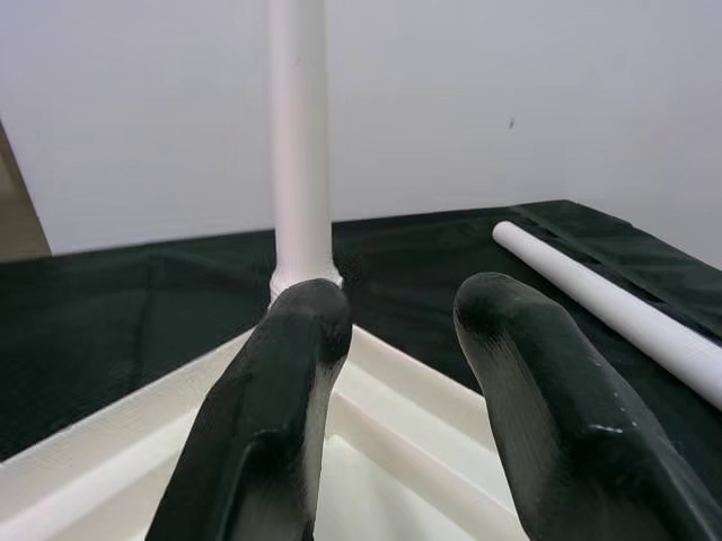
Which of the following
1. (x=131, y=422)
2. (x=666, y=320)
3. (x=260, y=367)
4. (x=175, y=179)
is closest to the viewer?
(x=260, y=367)

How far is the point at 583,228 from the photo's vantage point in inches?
20.55

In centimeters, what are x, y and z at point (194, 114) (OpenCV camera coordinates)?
(-15.2, -13.8, 41.0)

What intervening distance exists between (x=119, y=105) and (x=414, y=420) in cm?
35.6

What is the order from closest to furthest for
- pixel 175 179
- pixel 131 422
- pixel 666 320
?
pixel 131 422
pixel 666 320
pixel 175 179

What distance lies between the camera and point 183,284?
15.84 inches

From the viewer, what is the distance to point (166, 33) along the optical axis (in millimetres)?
377

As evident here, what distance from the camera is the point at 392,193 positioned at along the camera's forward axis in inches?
19.91

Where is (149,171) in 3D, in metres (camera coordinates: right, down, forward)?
(-0.198, -0.089, 0.422)

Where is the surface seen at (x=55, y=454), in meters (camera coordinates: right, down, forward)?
(-0.146, 0.089, 0.216)

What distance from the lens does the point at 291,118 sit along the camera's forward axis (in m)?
0.25

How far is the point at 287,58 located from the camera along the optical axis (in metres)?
0.24

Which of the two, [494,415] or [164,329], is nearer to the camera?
[494,415]

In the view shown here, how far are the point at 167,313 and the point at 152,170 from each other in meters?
0.15

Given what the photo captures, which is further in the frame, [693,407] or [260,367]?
[693,407]

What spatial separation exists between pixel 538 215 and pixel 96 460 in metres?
0.50

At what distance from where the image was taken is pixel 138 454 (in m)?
0.23

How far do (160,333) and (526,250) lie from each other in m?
0.34

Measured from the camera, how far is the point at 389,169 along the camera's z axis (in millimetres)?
494

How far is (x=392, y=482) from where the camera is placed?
23.7 centimetres

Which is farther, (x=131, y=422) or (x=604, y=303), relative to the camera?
(x=604, y=303)

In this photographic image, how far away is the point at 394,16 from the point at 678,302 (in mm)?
360

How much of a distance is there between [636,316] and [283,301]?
1.149 feet
